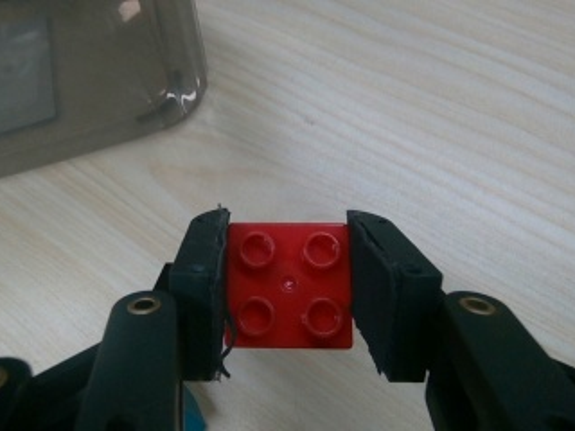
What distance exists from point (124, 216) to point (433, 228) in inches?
5.18

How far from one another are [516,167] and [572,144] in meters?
0.03

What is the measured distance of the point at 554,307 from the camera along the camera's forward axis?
0.508ft

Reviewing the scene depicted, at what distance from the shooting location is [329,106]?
184 millimetres

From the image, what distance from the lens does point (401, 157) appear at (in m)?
0.17

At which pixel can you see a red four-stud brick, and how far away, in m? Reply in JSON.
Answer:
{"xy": [290, 286], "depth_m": 0.096}

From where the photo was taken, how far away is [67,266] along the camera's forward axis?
0.16 metres

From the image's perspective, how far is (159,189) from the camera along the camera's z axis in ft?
0.56

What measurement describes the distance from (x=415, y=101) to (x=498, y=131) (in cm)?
3.7

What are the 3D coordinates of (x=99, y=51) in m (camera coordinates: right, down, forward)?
(-0.098, -0.086, 0.194)

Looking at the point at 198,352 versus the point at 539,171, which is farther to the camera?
the point at 539,171

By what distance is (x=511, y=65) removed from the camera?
0.19m

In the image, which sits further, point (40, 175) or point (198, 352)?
point (40, 175)

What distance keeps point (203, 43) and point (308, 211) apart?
0.343ft

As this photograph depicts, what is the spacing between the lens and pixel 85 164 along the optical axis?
0.18 meters

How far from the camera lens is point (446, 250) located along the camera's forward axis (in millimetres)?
162

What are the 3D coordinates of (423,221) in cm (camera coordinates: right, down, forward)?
(5.5, 0.3, 16.6)

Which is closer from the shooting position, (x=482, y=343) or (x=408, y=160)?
(x=482, y=343)
